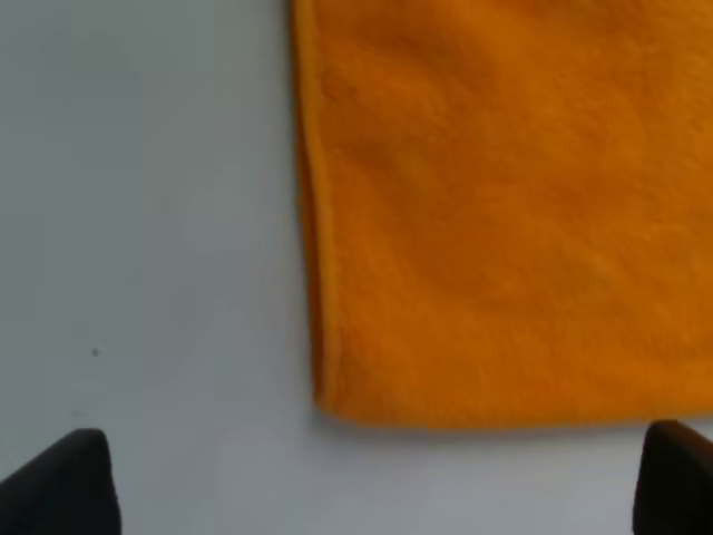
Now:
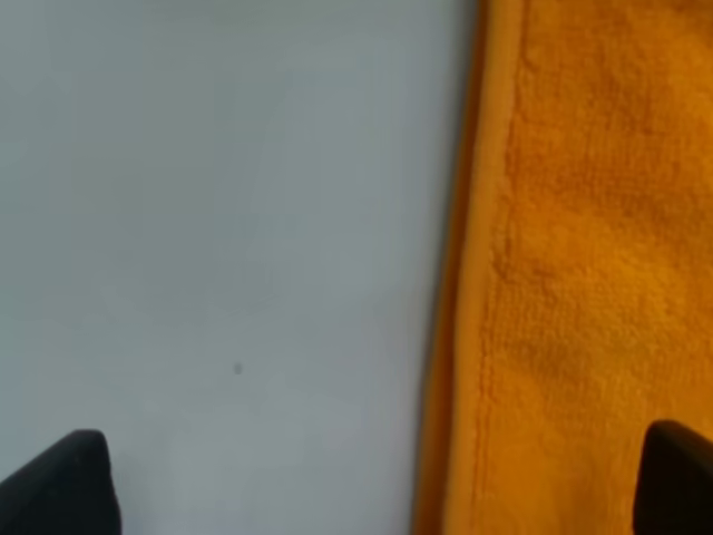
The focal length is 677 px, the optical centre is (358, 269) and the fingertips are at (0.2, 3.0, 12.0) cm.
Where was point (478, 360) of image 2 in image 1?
[323, 154]
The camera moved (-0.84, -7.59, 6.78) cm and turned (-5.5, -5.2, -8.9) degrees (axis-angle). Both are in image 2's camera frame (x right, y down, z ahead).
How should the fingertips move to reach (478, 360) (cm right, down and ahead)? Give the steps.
Match in image 1: (323, 154)
Lens distortion: small
Corrected for the turn = (323, 154) rotated by (5.5, 5.2, 8.9) degrees = (408, 87)
Shift in y = 87 − 360 = -273 px
Pixels from centre = 87 − 269 = -182 px
Depth = (focal length × move down − pixels from centre × move ahead) ÷ shift = (677 × (-7.59) − (-182) × 6.78) ÷ (-273) = (-5138.43 − (-1233.96)) ÷ (-273) = -3904.47 ÷ (-273) = 14.3 cm
Right of the camera = (x − centre x) × depth ÷ focal length = (478 − 358) × 14.3 ÷ 677 = 2.5 cm
Down from the camera = (y − centre y) × depth ÷ focal length = (360 − 269) × 14.3 ÷ 677 = 1.9 cm
From the fingertips = (right, down, depth) − fingertips = (2.5, 1.9, 14.3) − (0.2, 3.0, 12.0) = (2.3, -1.1, 2.3) cm
Is that point where the fingertips would close? no
